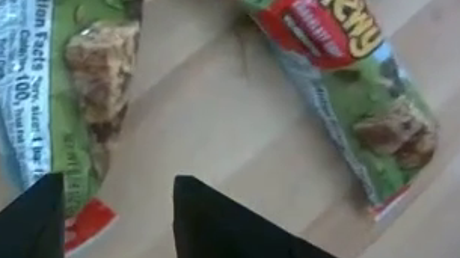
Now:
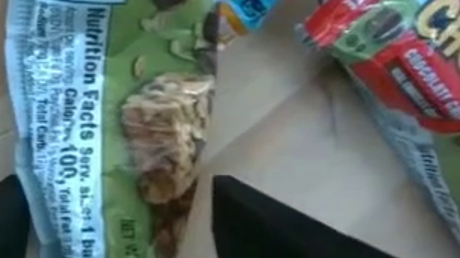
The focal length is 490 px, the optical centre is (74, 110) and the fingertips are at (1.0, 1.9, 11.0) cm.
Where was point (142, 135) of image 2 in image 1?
[82, 68]
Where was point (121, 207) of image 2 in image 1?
[64, 123]
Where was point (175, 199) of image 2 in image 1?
[108, 120]
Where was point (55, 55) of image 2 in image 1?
[12, 2]
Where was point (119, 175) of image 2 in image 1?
[63, 99]
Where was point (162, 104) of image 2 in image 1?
[98, 44]
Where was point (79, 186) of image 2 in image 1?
[30, 106]
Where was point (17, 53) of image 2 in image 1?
out of view
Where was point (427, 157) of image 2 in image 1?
[320, 91]
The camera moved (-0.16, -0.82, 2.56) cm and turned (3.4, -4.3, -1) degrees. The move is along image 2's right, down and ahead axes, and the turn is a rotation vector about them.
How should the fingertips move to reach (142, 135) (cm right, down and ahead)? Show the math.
In image 1: (82, 68)
Lens distortion: small
Corrected for the turn = (82, 68) rotated by (-3.4, 4.3, 1) degrees = (119, 98)
Shift in y = 98 - 135 = -37 px
Pixels from centre = 98 - 110 = -12 px
Depth = (focal length * move down - pixels from centre * move ahead) / shift = (490 * (-0.82) - (-12) * 2.56) / (-37) = (-401.8 - (-30.72)) / (-37) = -371.08 / (-37) = 10.0 cm
Right of the camera = (x - centre x) * depth / focal length = (142 - 74) * 10.0 / 490 = 1.4 cm
Down from the camera = (y - centre y) * depth / focal length = (135 - 110) * 10.0 / 490 = 0.5 cm
Offset = (right, down, depth) - fingertips = (1.4, 0.5, 10.0) - (1.0, 1.9, 11.0) = (0.4, -1.4, -1.0) cm
Would closing now pinch that exact spot? maybe
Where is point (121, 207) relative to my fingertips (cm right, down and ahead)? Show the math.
In image 1: (64, 123)
Lens distortion: small
Corrected for the turn = (64, 123) rotated by (-3.4, 4.3, 1) degrees = (100, 152)
Shift in y = 152 - 207 = -55 px
Pixels from centre = 152 - 110 = 42 px
Depth = (focal length * move down - pixels from centre * move ahead) / shift = (490 * (-0.82) - 42 * 2.56) / (-55) = (-401.8 - 107.52) / (-55) = -509.32 / (-55) = 9.3 cm
Right of the camera = (x - centre x) * depth / focal length = (121 - 74) * 9.3 / 490 = 0.9 cm
Down from the camera = (y - centre y) * depth / focal length = (207 - 110) * 9.3 / 490 = 1.8 cm
Offset = (right, down, depth) - fingertips = (0.9, 1.8, 9.3) - (1.0, 1.9, 11.0) = (-0.1, -0.1, -1.7) cm
Would closing now pinch that exact spot? yes
